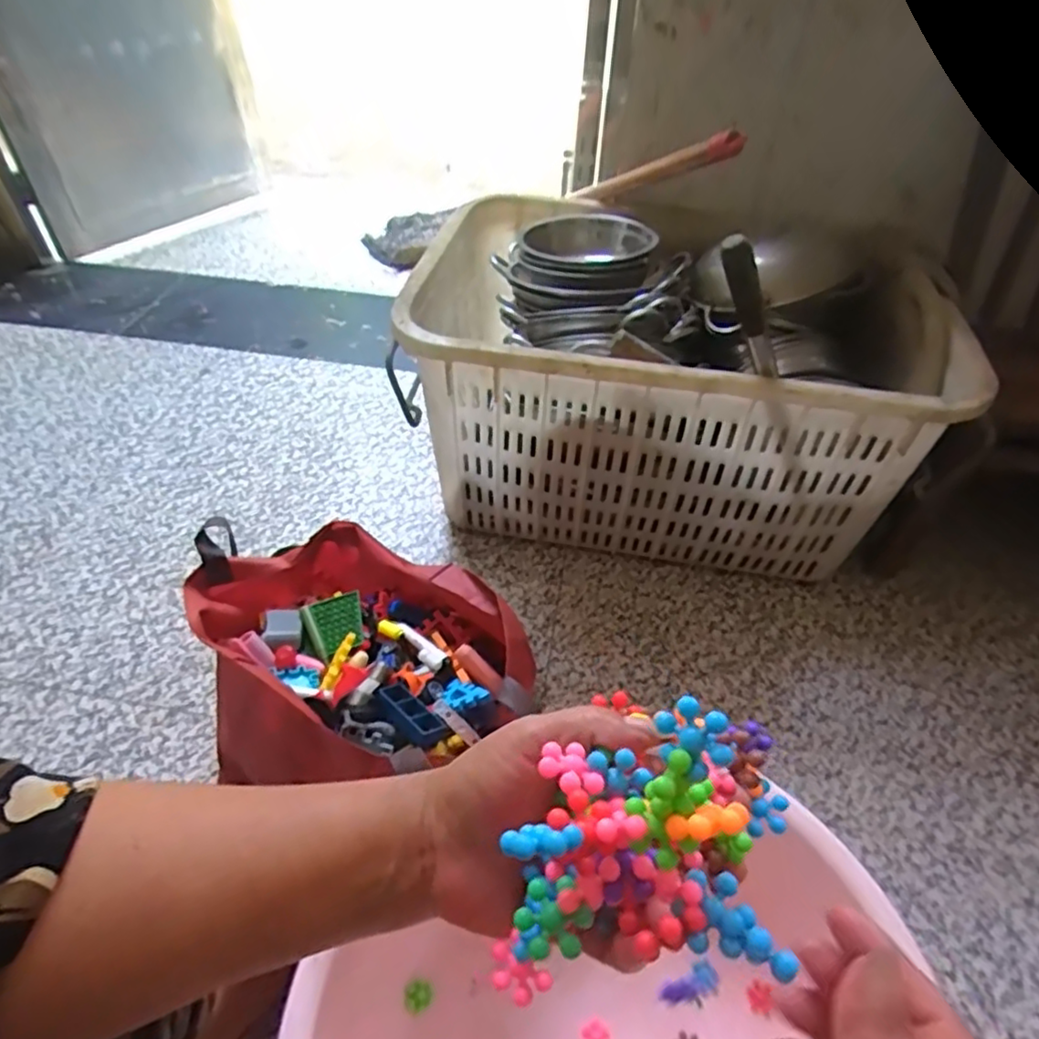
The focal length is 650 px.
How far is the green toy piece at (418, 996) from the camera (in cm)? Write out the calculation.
Edges: (417, 977), (417, 1015)
Actual size ≈ 3.5 cm
Apparent size = 1015 - 977 = 38 px
Distance = focal length * actual size / apparent size = 650 * 3.5 / 38 = 59.9 cm
